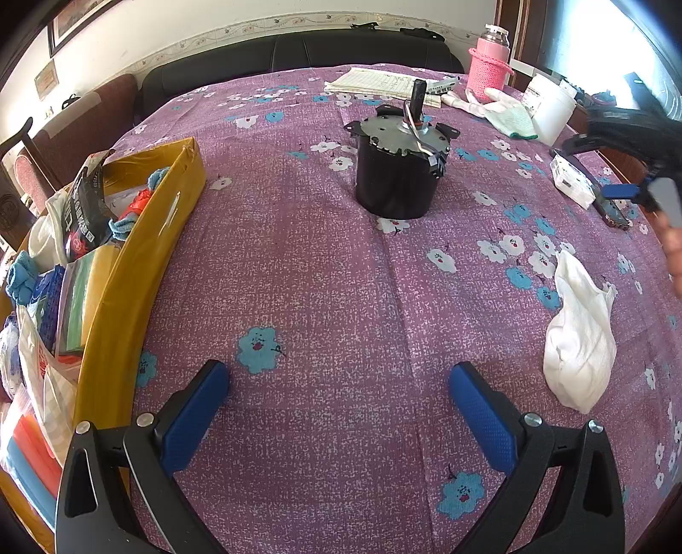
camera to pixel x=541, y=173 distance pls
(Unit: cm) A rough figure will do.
22 cm
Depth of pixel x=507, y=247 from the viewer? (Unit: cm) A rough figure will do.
15 cm
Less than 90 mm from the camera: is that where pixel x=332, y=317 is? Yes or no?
No
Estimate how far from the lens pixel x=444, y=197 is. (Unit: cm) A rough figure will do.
18 cm
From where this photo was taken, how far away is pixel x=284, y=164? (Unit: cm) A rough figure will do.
20 cm
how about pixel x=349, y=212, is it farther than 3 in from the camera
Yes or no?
Yes
